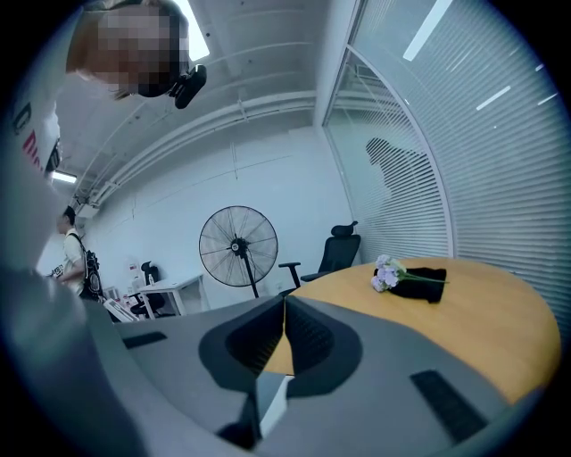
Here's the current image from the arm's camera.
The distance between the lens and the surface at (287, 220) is 1.8 m.
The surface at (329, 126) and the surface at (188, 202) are 2.4 m apart.
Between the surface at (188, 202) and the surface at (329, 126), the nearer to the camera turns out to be the surface at (329, 126).
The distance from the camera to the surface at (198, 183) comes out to 1.9 m.
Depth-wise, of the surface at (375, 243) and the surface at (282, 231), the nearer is the surface at (375, 243).
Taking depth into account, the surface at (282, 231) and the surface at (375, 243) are 1.1 m apart.
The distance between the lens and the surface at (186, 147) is 1.9 m.
